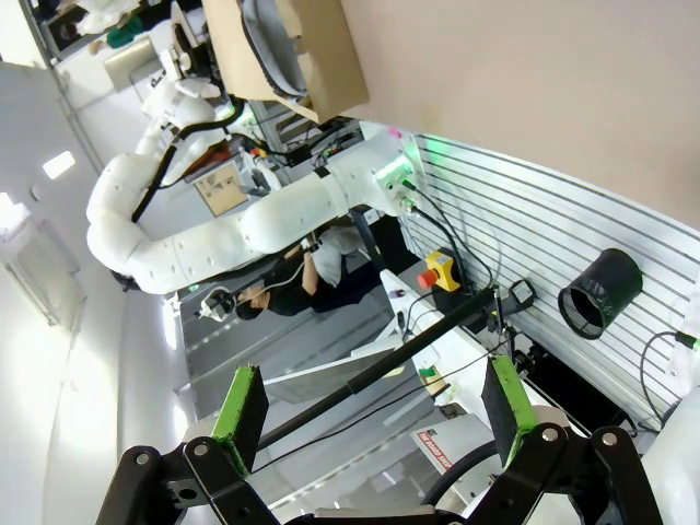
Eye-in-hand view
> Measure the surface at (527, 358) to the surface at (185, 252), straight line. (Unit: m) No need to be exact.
Best guess: 0.74 meters.
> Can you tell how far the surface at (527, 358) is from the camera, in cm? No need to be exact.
Close to 77 centimeters.
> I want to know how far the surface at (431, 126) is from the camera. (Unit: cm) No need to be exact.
The camera is 46 centimeters from the surface at (431, 126).
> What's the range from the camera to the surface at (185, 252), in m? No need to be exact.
0.76 meters.
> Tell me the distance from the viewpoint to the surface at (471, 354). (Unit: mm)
Around 887 millimeters.
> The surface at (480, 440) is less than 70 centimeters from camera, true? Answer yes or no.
No.
